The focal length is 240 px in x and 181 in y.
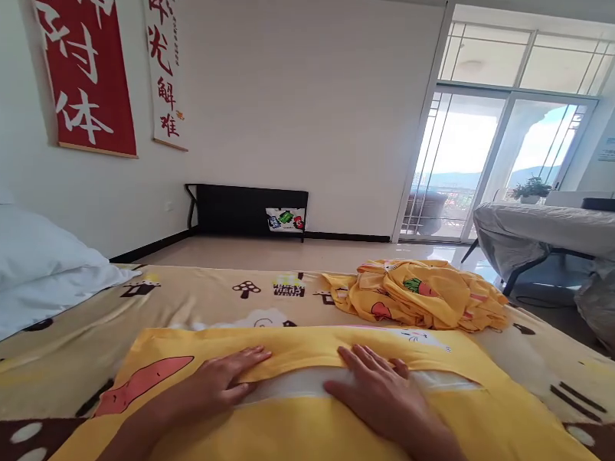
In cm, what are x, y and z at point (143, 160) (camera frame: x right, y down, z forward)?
(-114.5, -64.8, 173.1)

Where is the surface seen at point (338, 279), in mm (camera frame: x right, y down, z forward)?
(110, 231, 829)

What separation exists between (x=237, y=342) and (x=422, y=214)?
308.2cm

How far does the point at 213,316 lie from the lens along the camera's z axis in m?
0.615

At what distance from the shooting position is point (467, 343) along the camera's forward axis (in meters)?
0.443

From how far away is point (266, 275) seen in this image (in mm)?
885

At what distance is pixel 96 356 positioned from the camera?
18.15 inches

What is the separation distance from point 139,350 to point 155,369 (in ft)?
0.300

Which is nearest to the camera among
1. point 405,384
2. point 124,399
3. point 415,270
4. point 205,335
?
point 405,384

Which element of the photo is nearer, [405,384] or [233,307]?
[405,384]

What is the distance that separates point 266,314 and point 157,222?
1831 mm

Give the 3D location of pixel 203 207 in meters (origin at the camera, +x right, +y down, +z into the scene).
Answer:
(-1.135, -0.328, 2.666)

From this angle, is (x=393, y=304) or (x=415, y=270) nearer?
(x=393, y=304)

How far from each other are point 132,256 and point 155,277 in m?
1.299

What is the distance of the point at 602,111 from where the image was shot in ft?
8.436

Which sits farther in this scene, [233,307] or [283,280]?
[283,280]

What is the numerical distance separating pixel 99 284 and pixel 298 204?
1.888 m

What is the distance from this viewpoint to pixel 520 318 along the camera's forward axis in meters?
0.630

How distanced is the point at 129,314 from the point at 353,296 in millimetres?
583

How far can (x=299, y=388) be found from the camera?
1.001ft

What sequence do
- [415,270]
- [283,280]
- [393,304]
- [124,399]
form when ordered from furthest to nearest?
[283,280]
[415,270]
[393,304]
[124,399]

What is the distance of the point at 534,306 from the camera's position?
5.122 ft

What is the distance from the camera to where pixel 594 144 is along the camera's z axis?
9.116 feet
